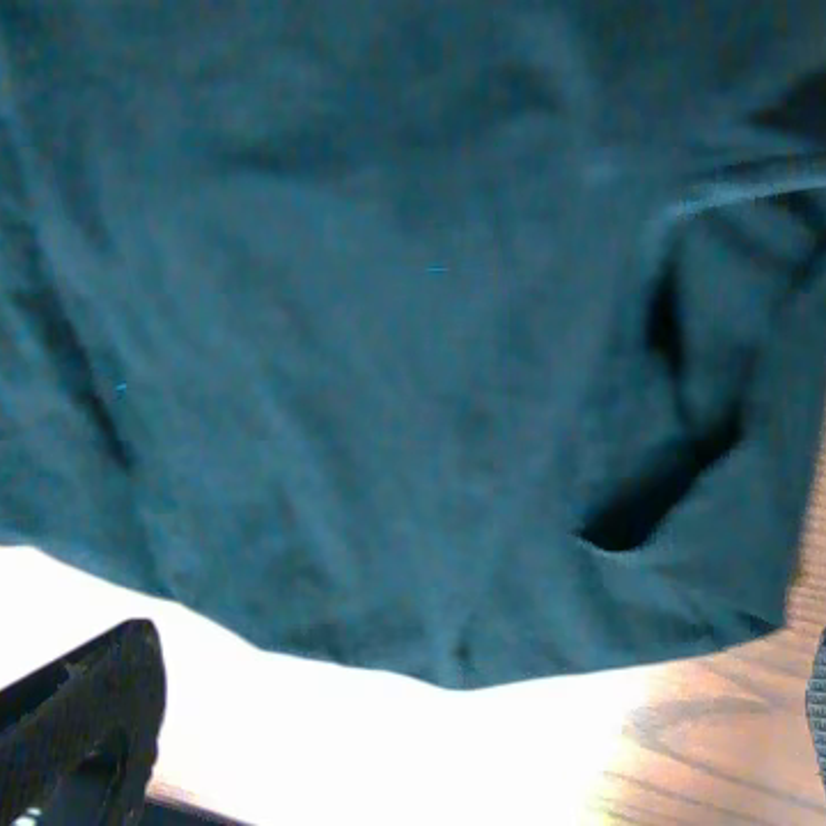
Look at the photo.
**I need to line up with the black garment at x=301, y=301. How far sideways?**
It's 57 mm to the left.

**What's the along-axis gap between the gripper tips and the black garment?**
Close to 145 mm.

